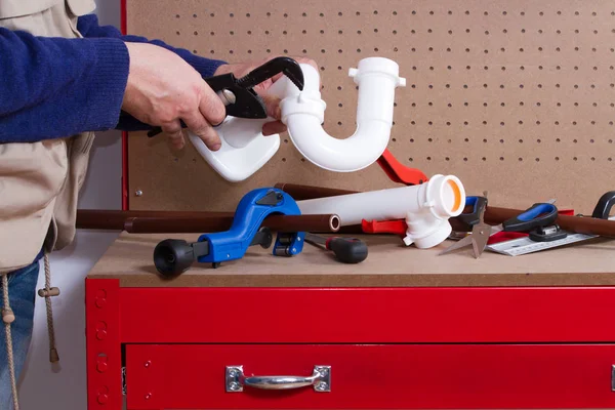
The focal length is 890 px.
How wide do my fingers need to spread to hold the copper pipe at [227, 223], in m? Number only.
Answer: 0.018
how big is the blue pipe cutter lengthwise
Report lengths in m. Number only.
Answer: 0.179
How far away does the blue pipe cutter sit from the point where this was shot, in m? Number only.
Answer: 1.028
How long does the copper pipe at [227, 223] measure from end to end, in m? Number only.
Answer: 0.262
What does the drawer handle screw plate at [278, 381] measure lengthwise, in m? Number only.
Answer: 0.116
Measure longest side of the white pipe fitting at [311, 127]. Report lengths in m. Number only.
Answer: 0.267
